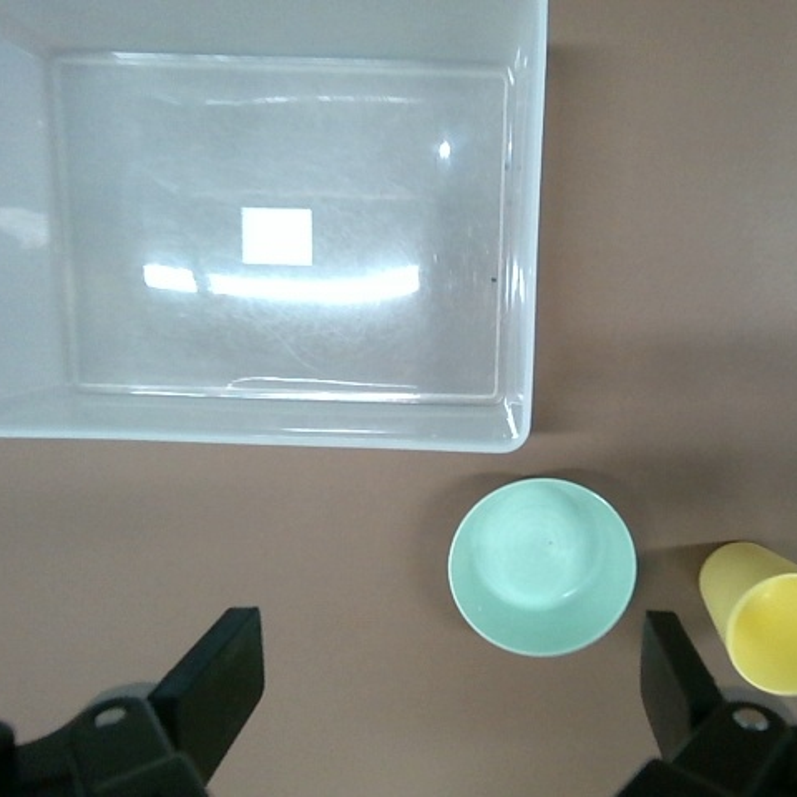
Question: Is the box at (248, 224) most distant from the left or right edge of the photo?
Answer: right

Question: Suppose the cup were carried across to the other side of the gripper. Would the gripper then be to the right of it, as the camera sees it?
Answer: yes

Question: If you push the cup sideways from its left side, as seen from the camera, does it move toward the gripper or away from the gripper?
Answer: away from the gripper

